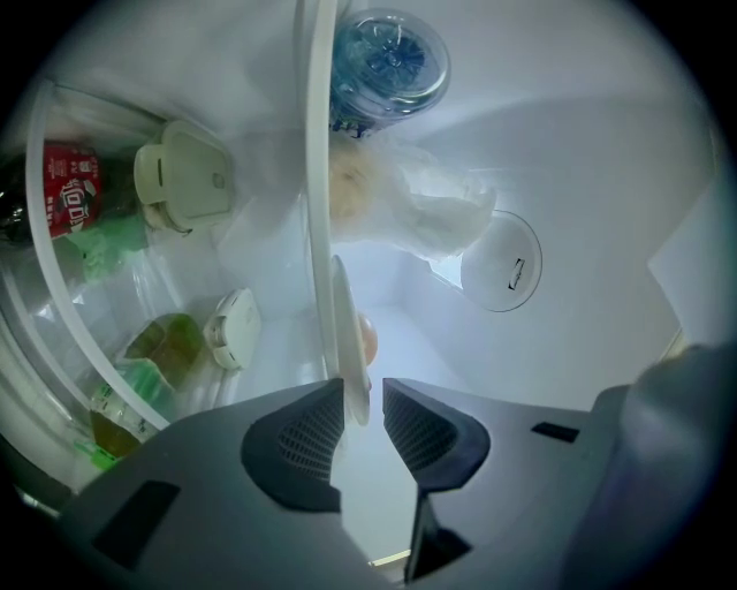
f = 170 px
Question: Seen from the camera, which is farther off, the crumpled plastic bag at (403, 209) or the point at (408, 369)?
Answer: The point at (408, 369)

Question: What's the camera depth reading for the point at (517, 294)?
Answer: 16.0 centimeters

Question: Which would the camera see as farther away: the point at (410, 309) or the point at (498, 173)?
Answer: The point at (410, 309)

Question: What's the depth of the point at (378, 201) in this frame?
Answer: 15.7 centimeters

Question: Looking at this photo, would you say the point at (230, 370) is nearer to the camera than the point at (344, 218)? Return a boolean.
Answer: False

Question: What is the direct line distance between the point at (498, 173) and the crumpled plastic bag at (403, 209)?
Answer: 13.2 centimeters

